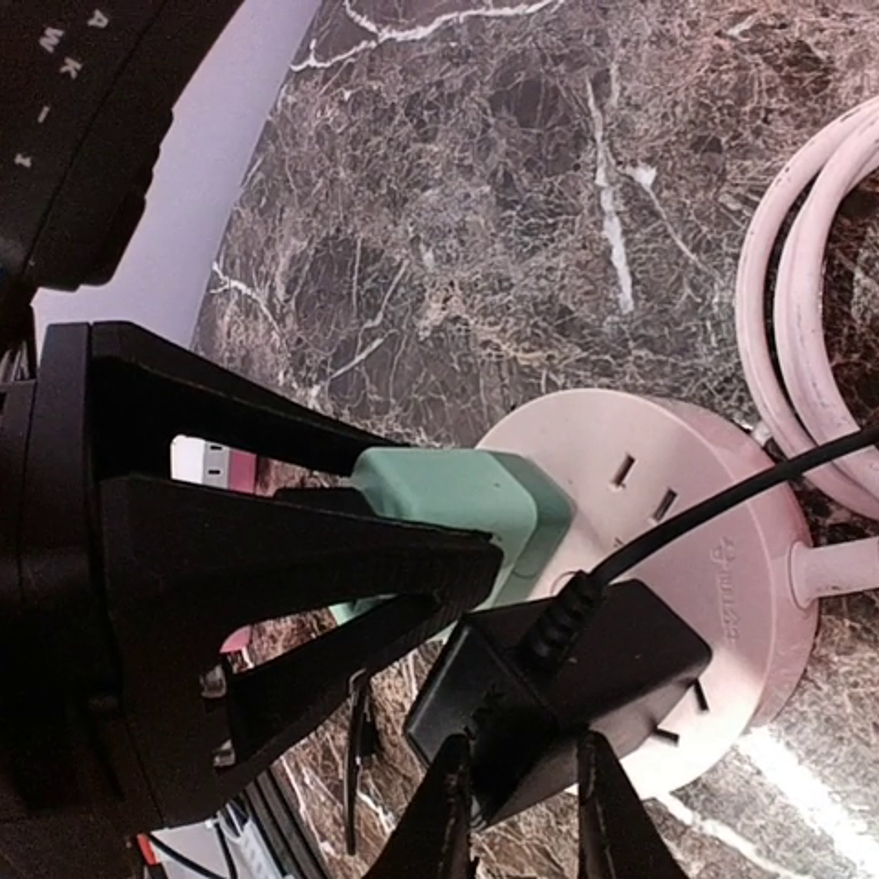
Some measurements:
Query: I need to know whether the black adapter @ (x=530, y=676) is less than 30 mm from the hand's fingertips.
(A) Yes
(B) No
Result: (A)
